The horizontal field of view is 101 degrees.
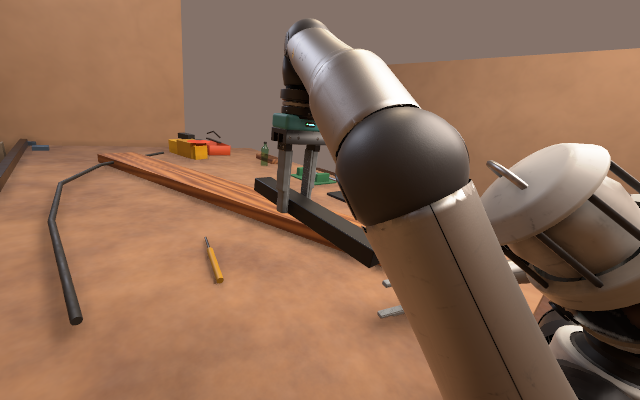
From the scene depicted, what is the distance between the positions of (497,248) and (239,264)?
2.690 feet

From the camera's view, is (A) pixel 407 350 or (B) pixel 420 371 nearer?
(B) pixel 420 371

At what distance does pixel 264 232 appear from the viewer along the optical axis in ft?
3.674

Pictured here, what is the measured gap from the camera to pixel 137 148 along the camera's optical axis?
2.547 meters

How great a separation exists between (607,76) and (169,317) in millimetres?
3669

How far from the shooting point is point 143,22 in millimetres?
2392

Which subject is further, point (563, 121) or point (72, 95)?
point (563, 121)

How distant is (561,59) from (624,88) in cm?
56.5

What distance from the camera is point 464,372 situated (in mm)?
159

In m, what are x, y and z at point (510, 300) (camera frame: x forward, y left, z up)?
(0.155, -0.111, -0.059)

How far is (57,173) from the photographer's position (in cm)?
154.3

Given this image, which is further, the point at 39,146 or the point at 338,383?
the point at 39,146

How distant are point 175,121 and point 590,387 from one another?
3259 mm

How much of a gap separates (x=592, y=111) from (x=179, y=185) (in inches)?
138.79

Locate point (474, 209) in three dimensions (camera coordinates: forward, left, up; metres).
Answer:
(0.157, -0.092, -0.006)

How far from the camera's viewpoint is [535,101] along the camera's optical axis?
9.029 feet

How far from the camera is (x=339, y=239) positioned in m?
0.343

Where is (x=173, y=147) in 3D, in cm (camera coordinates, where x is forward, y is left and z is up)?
(249.9, 137.9, 49.4)

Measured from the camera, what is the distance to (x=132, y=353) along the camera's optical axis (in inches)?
20.74

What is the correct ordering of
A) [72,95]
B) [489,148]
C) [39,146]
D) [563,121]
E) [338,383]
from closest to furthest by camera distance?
[338,383]
[39,146]
[72,95]
[563,121]
[489,148]

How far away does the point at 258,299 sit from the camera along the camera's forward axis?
72.0cm

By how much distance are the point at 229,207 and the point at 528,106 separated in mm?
3205

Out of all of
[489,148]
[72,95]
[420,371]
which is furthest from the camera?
[489,148]
